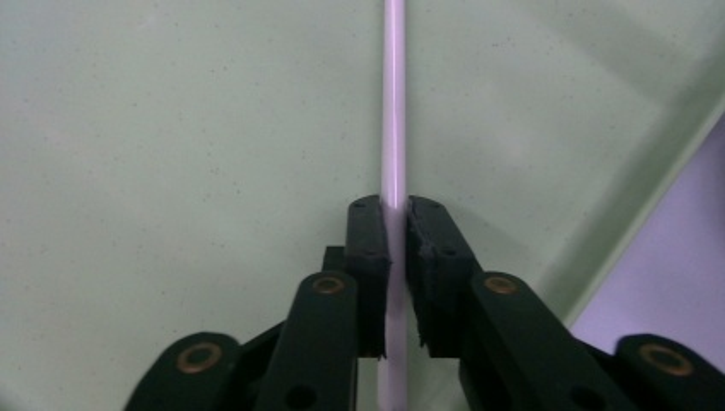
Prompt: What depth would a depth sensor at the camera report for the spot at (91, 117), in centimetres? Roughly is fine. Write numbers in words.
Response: twelve centimetres

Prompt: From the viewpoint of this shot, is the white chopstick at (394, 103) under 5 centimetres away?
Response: no

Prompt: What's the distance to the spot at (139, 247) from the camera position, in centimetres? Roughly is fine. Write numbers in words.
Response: eleven centimetres

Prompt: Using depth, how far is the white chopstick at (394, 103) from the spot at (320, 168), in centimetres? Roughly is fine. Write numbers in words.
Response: three centimetres

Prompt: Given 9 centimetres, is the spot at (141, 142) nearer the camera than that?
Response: no

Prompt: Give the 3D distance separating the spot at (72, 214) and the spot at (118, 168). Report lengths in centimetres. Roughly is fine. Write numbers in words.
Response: two centimetres

